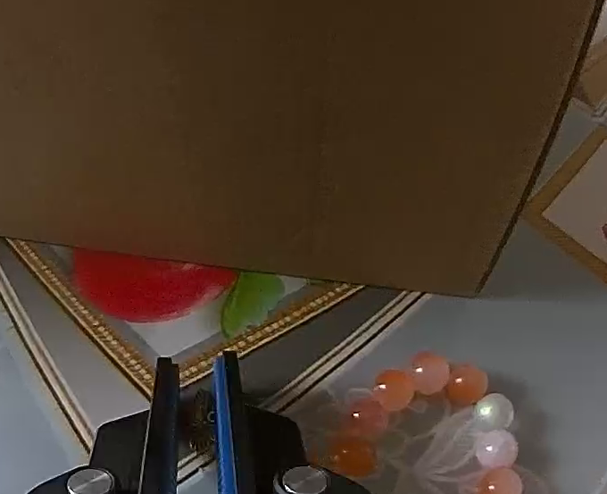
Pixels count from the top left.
The depth of the surface at 549,287 is 16.3cm.
The nearer to the camera, of the surface at 370,226 and the surface at 370,20, is the surface at 370,20.
As the crow flies, the surface at 370,20 to the surface at 45,58 is 6.8cm.
